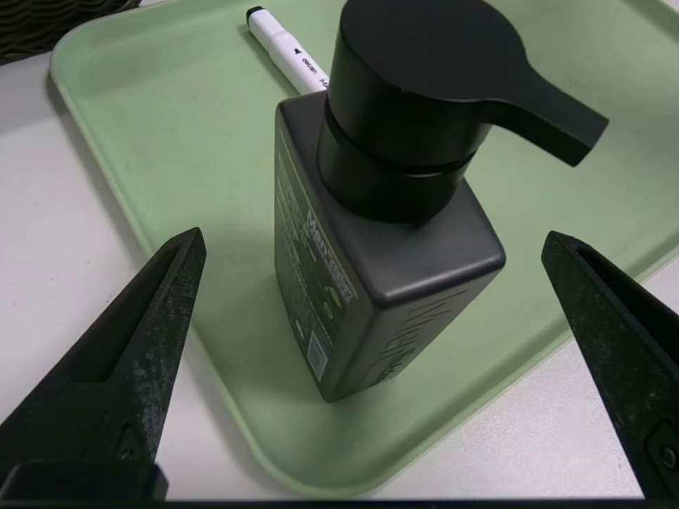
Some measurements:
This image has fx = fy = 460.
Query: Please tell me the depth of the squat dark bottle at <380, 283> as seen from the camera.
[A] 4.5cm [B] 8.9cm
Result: B
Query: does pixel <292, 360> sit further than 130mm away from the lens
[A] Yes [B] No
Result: A
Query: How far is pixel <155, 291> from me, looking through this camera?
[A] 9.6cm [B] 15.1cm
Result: A
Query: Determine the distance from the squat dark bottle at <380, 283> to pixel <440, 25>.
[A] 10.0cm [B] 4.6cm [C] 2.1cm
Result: B
